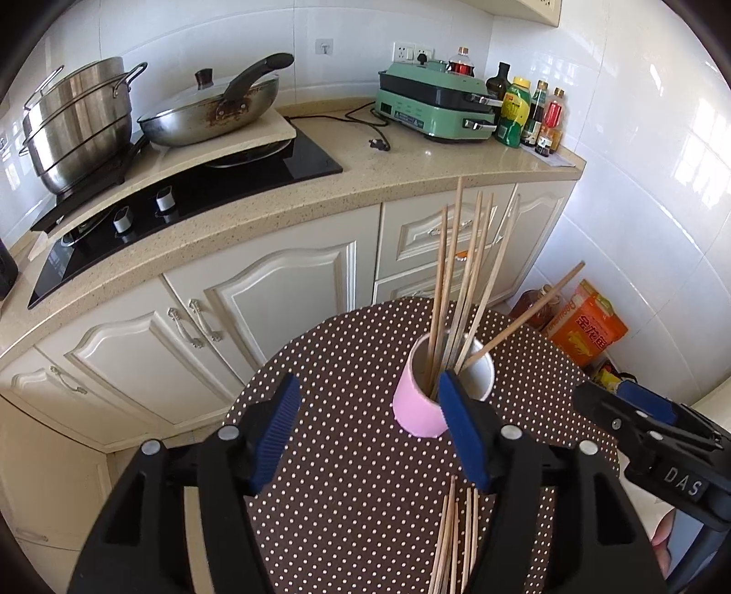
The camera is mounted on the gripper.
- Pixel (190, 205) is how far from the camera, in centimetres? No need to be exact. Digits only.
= 40
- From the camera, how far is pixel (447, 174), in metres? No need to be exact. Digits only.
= 0.49
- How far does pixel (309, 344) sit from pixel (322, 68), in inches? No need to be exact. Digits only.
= 34
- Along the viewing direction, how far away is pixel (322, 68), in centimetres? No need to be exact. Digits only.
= 64
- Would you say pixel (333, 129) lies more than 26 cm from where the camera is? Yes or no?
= yes
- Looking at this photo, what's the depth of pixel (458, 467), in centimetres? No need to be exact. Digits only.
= 27
